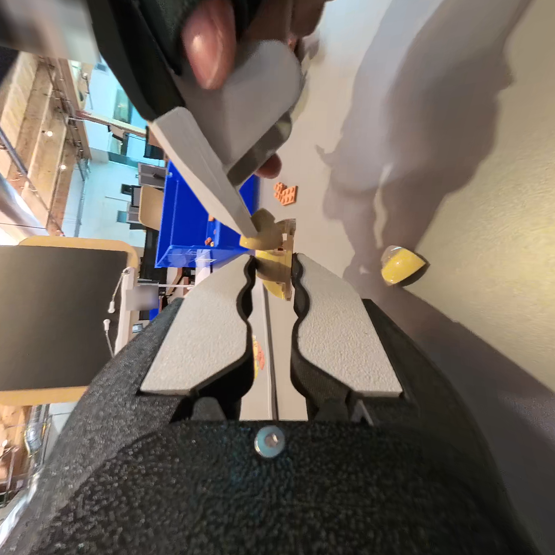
the tan lego assembly at [278, 276] distance from viewpoint	0.128 m
point [454, 178] range from camera	0.116 m
the grey bench at [484, 145] camera distance	0.107 m
depth at the blue bin at [185, 226]	0.545 m
point [353, 38] camera range	0.185 m
proximity winner point [195, 181] vs point [347, 126]	Point [195, 181]
